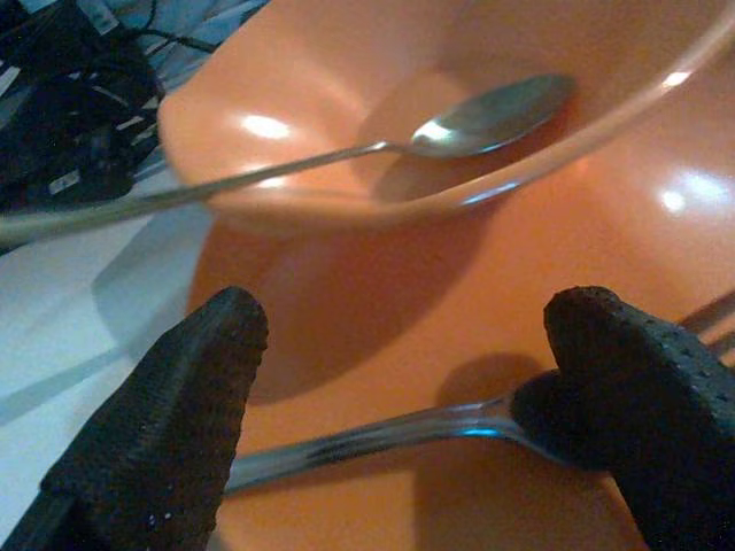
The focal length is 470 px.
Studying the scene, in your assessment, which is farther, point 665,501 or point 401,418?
point 401,418

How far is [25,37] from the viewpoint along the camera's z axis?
41.7 centimetres

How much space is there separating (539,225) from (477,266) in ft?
0.07

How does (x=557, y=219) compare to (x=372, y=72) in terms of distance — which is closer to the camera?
(x=557, y=219)

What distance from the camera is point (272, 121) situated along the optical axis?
188 mm

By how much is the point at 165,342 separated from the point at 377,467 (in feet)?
0.18

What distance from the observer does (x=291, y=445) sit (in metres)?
0.11

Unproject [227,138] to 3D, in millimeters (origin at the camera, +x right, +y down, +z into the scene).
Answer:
(-53, -51, 172)

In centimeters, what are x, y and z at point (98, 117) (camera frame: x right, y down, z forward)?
(-20.9, -12.2, 35.7)

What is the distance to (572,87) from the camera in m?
0.15

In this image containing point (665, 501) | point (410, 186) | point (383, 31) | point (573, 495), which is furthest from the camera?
point (383, 31)

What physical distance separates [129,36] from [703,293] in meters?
0.55

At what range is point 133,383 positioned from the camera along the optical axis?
2.68 inches

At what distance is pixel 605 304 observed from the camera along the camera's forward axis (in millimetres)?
84

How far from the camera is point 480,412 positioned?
0.10 meters

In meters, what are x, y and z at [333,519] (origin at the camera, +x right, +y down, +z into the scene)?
(-0.008, 0.051, 0.098)

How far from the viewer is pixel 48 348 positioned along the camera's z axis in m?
0.23

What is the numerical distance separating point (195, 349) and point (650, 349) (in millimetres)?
70

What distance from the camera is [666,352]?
0.07m

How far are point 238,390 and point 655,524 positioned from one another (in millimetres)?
70

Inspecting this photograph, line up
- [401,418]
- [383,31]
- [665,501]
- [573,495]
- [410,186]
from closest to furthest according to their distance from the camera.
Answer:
[665,501] → [573,495] → [401,418] → [410,186] → [383,31]

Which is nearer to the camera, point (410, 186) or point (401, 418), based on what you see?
point (401, 418)

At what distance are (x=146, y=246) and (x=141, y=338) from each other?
7.5cm
